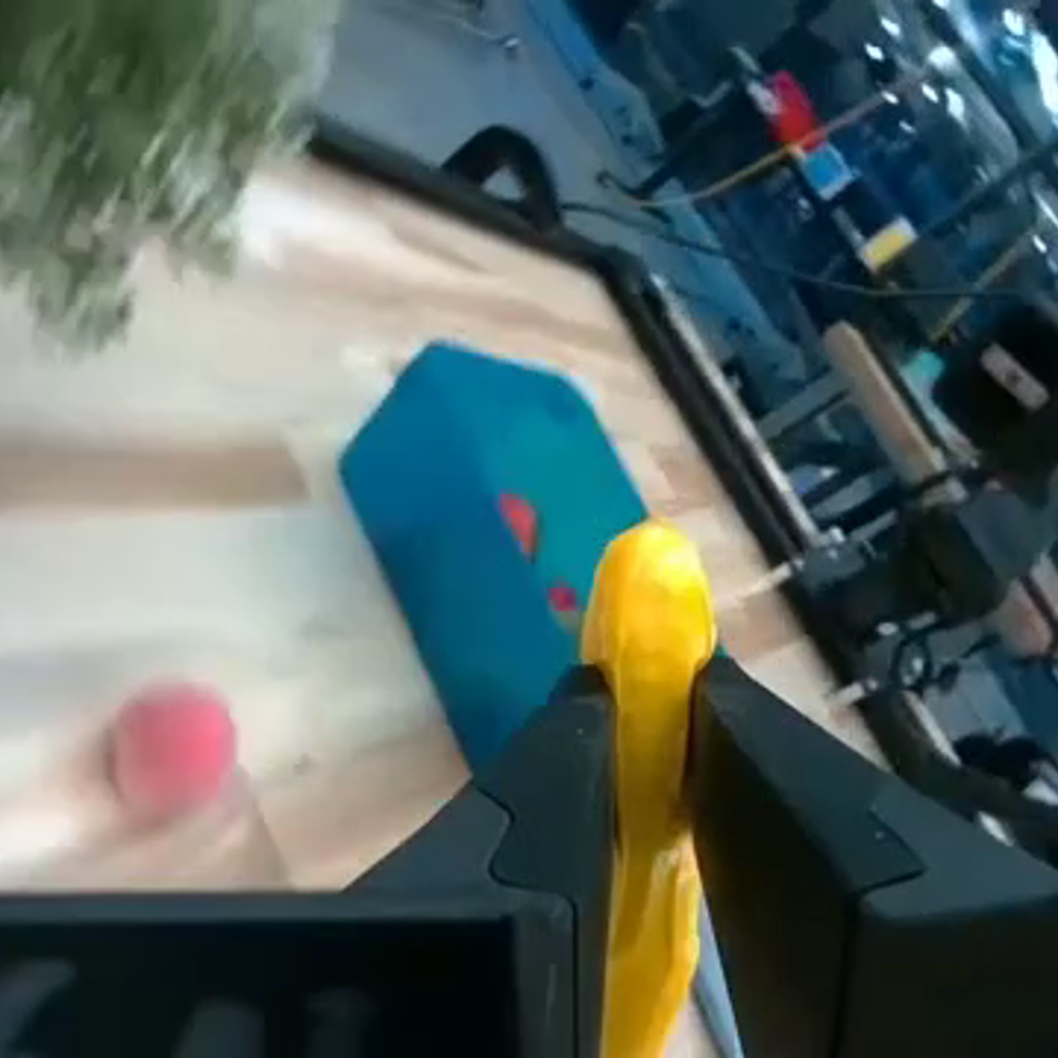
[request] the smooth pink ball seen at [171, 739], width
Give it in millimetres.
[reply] Approximately 31 mm.
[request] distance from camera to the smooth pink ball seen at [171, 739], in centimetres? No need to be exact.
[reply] 25 cm.
